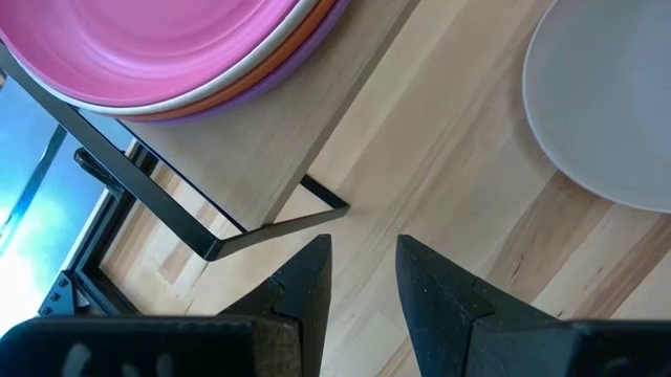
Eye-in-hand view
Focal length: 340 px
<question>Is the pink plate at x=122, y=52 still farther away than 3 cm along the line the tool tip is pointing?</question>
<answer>yes</answer>
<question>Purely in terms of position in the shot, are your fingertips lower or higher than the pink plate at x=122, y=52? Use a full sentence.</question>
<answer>The fingertips are lower in the shot.</answer>
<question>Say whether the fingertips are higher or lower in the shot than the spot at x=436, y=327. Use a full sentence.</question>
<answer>In the shot, the fingertips appear higher than the spot at x=436, y=327.</answer>
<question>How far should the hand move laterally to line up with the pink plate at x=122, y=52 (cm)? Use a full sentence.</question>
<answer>Seen from the wrist camera, the pink plate at x=122, y=52 is offset from the fingertips by 10.1 cm to the left.</answer>
